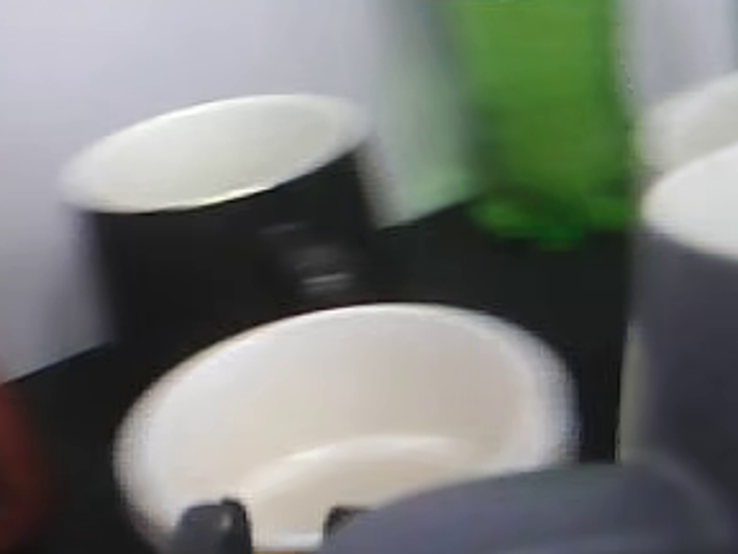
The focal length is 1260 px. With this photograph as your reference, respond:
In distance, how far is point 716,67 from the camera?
0.548 meters

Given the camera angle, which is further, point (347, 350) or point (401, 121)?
point (401, 121)

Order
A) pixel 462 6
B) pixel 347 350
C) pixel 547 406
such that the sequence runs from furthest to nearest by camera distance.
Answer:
pixel 462 6 > pixel 347 350 > pixel 547 406

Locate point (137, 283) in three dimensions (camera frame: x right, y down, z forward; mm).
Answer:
(-58, 2, 314)

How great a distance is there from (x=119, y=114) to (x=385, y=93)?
10.3 cm

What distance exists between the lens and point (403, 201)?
47.7cm

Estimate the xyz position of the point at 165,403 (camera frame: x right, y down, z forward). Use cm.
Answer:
(-3.6, 2.2, 22.0)

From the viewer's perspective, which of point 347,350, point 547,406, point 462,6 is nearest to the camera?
point 547,406

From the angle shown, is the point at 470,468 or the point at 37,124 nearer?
the point at 470,468

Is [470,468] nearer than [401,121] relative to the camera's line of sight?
Yes

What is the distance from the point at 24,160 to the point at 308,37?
109 mm

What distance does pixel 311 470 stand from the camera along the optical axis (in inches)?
9.43

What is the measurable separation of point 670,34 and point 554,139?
0.139m

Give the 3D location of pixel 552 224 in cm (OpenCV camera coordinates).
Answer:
(6.1, -1.8, 42.9)

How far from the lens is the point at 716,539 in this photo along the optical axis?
8.5cm

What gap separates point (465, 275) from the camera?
42.6cm

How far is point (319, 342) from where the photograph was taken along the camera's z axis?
23.9cm

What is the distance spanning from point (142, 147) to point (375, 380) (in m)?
0.149

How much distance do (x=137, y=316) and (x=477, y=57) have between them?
6.21 inches

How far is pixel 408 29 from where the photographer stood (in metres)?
0.461

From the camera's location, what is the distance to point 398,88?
465 mm

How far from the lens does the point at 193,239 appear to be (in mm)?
303

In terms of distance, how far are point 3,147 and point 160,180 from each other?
70mm
